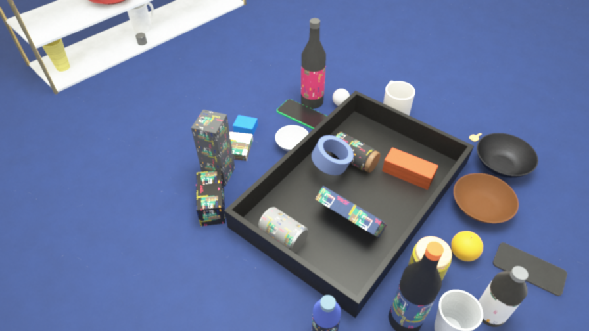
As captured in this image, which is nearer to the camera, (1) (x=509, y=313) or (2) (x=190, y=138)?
(1) (x=509, y=313)

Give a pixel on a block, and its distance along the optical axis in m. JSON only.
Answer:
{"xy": [409, 168], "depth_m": 1.266}

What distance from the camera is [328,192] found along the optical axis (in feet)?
3.814

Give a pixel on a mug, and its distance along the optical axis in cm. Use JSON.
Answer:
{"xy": [399, 92], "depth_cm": 148.1}

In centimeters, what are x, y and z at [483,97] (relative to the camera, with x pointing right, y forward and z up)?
(64.1, 154.9, 23.1)

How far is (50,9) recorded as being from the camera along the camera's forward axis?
1.584 meters

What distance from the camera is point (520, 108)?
1.513m

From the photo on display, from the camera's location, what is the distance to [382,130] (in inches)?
56.69

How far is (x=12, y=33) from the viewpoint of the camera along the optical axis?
157.2 centimetres

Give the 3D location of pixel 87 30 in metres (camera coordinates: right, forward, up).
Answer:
(-0.829, 1.831, 0.542)

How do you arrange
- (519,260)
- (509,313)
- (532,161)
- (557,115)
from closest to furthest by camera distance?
(509,313) < (519,260) < (532,161) < (557,115)

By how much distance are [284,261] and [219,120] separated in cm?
38.9

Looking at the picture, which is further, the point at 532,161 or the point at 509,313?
the point at 532,161

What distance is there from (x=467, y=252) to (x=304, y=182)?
18.41 inches

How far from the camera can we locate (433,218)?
4.000 ft

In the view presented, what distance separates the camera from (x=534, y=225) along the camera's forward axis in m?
1.203

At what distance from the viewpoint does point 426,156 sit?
136.4 centimetres

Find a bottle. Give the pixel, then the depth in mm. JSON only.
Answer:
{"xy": [313, 68], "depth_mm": 1392}

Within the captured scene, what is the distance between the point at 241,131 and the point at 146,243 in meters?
0.453

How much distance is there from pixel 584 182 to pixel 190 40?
1.428 meters
